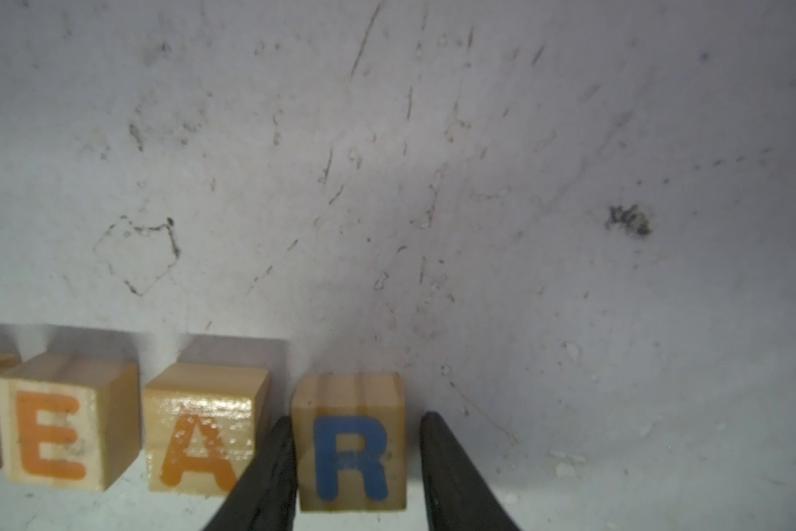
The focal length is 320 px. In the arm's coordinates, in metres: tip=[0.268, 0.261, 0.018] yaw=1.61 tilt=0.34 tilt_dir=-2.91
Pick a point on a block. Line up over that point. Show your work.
Block: pixel (348, 409)
Spot straight below the gripper: (358, 434)
Offset right in the image: about -0.002 m
Offset up in the image: about 0.014 m
Image right, in the arm's axes = (cos(yaw), sin(yaw)) = (cos(1.61), sin(1.61)) = (-0.039, 0.999)
Image up, in the arm's axes = (-sin(yaw), cos(yaw)) = (-0.999, -0.039)
Move = offset right * image right + offset up * image up = -0.002 * (-0.039, 0.999) + 0.014 * (-0.999, -0.039) = (-0.014, -0.003) m
New position = tip + move = (0.268, 0.261) + (-0.014, -0.003) = (0.254, 0.258) m
Length of the move = sqrt((-0.014)^2 + (-0.003)^2) = 0.014 m
Lined up before moving (within 0.02 m)? 0.014 < 0.02, so yes
